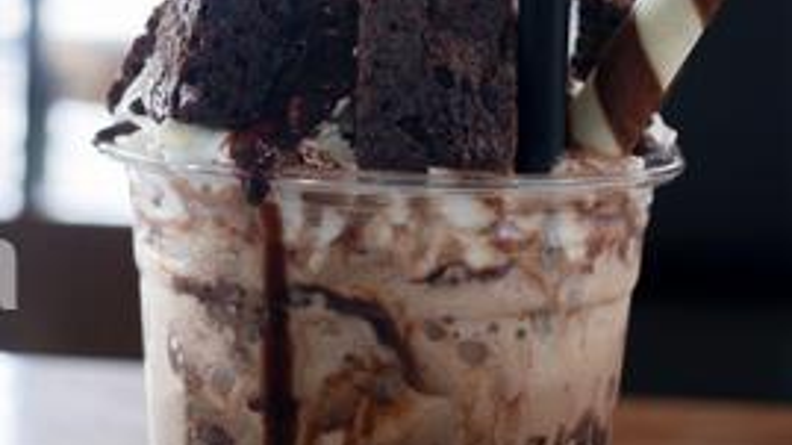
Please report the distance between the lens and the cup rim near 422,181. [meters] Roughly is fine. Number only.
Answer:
0.43
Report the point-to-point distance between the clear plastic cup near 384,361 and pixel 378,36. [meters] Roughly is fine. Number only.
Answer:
0.06
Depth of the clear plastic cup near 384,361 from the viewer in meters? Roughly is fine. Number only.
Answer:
0.44
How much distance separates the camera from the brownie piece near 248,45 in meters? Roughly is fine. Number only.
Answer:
0.44
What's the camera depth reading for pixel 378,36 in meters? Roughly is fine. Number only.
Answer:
0.43
